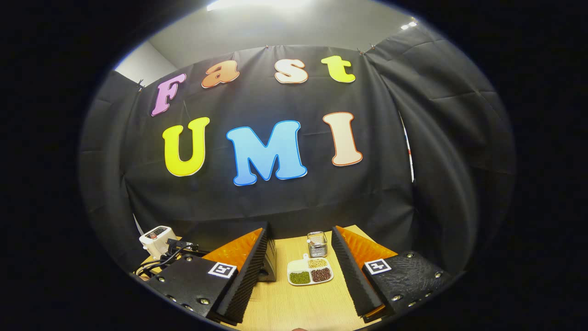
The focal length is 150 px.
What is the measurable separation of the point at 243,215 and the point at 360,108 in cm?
92.2

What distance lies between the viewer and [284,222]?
713mm

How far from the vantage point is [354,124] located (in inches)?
28.21

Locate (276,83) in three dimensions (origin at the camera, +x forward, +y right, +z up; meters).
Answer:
(0.664, -0.102, 0.514)

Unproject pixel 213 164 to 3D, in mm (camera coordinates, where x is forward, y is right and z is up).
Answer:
(650, -406, 22)

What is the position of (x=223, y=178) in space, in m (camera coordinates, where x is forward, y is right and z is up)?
(0.662, -0.358, -0.052)

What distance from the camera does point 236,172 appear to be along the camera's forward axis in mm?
669

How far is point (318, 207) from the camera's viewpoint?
729mm

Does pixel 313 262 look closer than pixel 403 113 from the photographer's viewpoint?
Yes

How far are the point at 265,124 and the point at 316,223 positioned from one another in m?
0.634

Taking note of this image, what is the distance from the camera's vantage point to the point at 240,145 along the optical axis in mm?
657

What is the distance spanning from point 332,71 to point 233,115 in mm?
662

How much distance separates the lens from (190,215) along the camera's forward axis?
0.616 meters

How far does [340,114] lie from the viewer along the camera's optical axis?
0.704 meters

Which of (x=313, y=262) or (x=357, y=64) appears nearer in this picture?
(x=313, y=262)

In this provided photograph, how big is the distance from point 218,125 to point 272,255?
70.9 cm

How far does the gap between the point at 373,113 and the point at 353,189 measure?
505mm

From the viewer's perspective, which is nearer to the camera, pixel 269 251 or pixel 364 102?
pixel 269 251

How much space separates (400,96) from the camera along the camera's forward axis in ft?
1.990

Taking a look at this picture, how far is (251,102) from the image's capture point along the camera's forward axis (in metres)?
0.653

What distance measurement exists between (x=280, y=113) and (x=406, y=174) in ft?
2.640
